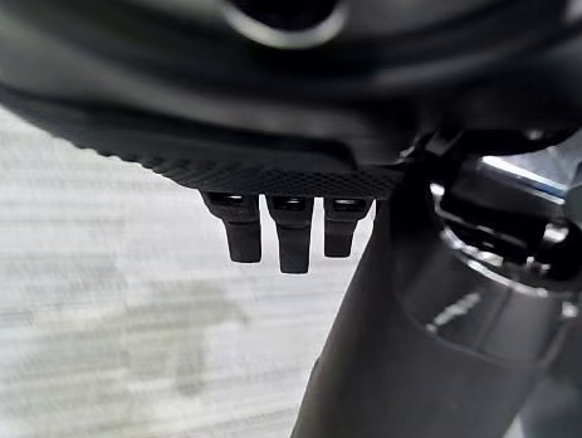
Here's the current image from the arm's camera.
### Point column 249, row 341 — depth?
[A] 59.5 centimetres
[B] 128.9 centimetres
A

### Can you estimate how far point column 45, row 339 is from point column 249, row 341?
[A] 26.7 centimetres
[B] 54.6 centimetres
A

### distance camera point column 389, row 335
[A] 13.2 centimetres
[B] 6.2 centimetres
B

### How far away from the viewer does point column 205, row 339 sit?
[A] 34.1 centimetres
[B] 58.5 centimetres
B

